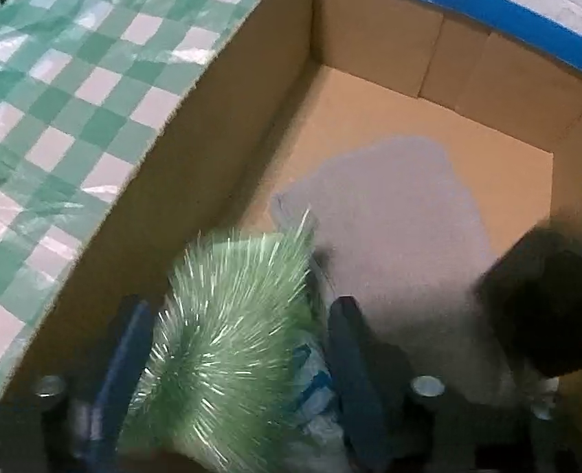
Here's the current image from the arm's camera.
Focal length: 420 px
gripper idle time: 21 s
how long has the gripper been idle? 21 s
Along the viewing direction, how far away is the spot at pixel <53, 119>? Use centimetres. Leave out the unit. 28.9
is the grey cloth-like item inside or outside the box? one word Inside
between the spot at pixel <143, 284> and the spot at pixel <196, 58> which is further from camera spot at pixel <196, 58>
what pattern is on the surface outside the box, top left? green and white checks
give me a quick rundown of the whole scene An open cardboard box sits by a green-and-white checked covering. Inside it are a flat grey item, a tuft of green bristly or grass-like strands, and something blue and white partly hidden beside it. Dark, blurry gripper parts show along the bottom and right edges.
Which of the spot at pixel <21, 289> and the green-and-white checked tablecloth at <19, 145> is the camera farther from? green-and-white checked tablecloth at <19, 145>
